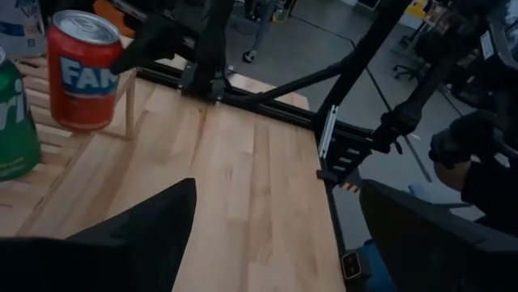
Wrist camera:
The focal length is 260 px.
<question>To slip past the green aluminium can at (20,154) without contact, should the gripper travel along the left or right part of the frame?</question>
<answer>right</answer>
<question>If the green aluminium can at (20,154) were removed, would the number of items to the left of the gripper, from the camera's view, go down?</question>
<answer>yes</answer>
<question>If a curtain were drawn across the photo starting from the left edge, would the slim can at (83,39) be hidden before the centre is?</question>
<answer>yes</answer>
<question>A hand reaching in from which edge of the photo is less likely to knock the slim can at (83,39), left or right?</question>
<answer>right</answer>
